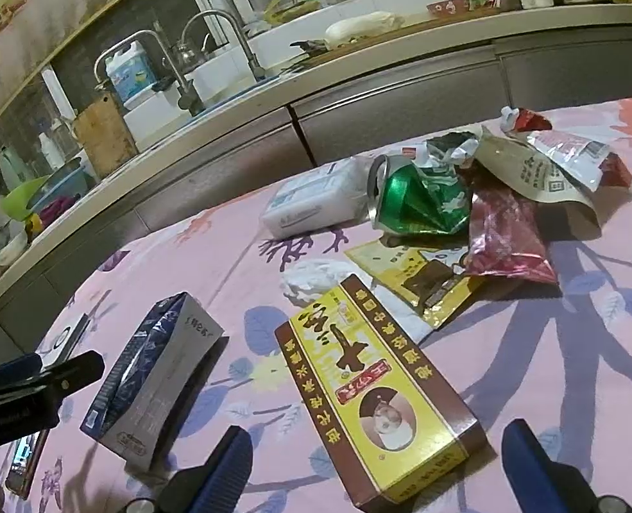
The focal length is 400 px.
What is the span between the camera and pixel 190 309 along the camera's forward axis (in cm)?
27.2

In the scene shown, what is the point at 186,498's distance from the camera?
76mm

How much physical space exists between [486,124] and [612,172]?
0.239 meters

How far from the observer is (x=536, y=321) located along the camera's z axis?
17.6 cm

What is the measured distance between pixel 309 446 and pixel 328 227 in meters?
0.217

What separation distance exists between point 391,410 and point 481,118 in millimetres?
656

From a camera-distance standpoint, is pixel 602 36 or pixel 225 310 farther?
pixel 602 36

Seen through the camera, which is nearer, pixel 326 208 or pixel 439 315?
pixel 439 315

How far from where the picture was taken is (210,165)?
28.71 inches

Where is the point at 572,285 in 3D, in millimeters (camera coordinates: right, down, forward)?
(138, 11, 182)

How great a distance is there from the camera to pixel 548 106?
62.4 cm

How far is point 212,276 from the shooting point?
1.331ft

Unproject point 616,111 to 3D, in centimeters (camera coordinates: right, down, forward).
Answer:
(32.6, -18.6, 33.2)

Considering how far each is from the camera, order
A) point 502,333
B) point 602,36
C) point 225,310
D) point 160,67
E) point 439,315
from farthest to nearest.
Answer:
point 160,67 > point 602,36 > point 225,310 > point 439,315 > point 502,333

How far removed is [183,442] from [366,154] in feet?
1.340

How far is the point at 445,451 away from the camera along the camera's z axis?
127 millimetres

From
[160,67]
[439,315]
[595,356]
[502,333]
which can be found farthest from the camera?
[160,67]

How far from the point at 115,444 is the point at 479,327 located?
0.761 feet

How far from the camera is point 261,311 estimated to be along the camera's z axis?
0.302 metres

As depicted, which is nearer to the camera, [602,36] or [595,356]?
[595,356]

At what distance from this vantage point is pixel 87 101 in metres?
1.236

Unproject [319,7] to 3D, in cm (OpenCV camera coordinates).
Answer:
(-2.0, -76.6, 103.1)

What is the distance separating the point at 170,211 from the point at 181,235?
201 millimetres
